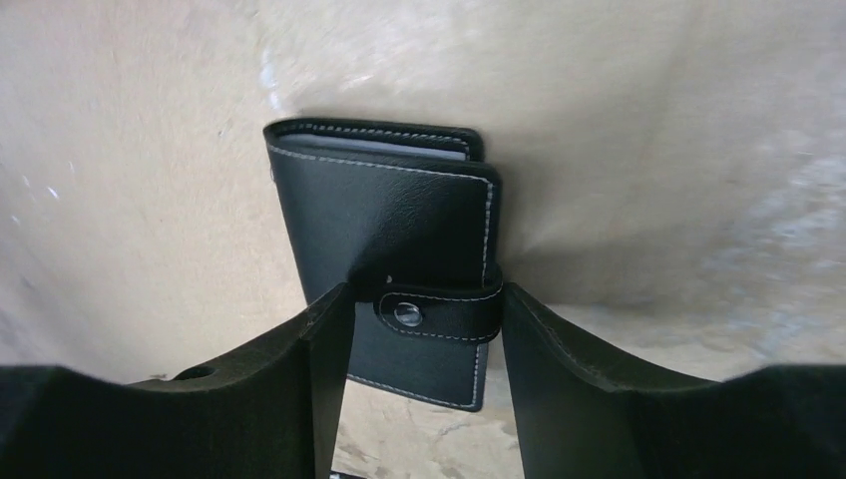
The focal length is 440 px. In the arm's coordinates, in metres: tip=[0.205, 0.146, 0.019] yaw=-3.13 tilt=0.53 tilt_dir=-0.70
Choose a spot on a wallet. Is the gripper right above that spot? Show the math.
Wallet: at (389, 187)
Spot straight below the gripper: (426, 290)
Gap right in the picture ≈ -0.009 m
Gap up in the picture ≈ 0.039 m
Picture right, in the arm's axes = (cos(yaw), sin(yaw)) = (cos(-3.13), sin(-3.13)) = (-1.000, -0.012)
Picture up, in the arm's axes = (-sin(yaw), cos(yaw)) = (0.012, -1.000)
Move = gap right · picture right + gap up · picture up = -0.009 · (-1.000, -0.012) + 0.039 · (0.012, -1.000) = (0.009, -0.039) m
Target = tip + move = (0.205, 0.146) + (0.009, -0.039) = (0.214, 0.107) m
Length of the move = √(0.009² + (-0.039)²) = 0.040 m
Lined up (within 0.02 m)? 0.040 ≥ 0.02, so no
